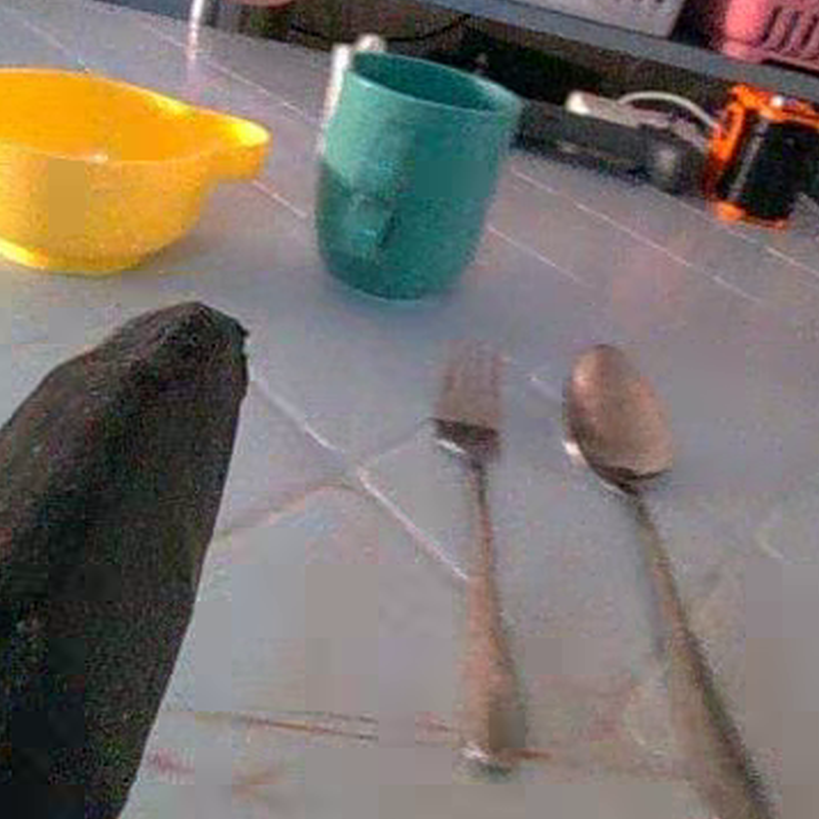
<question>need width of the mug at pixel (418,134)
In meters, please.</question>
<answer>I'd put it at 0.070 m.</answer>
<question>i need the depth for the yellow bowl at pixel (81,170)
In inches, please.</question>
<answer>It's roughly 12.2 in from the lens.</answer>
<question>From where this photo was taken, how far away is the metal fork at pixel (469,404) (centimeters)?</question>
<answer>Around 33.9 cm.</answer>
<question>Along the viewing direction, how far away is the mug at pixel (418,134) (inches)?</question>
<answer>It's about 13.8 in away.</answer>
